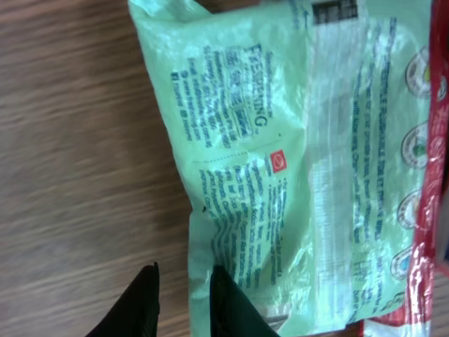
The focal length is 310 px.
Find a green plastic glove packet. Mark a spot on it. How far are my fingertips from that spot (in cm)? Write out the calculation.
Where the fingertips would meet: at (183, 280), depth ≈ 9.5 cm
Green plastic glove packet: at (291, 79), depth ≈ 8.3 cm
Forward = object depth − fingertip depth = 8.3 − 9.5 = -1.2 cm
Right of the fingertips ≈ 2.9 cm
Down from the fingertips ≈ -5.9 cm
Straight-line distance = √(forward² + right² + down²) = √((-1.2)² + 2.9² + (-5.9)²) = 6.7 cm
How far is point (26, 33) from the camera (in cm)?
8.7
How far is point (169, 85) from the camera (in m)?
0.079
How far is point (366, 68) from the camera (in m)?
0.084
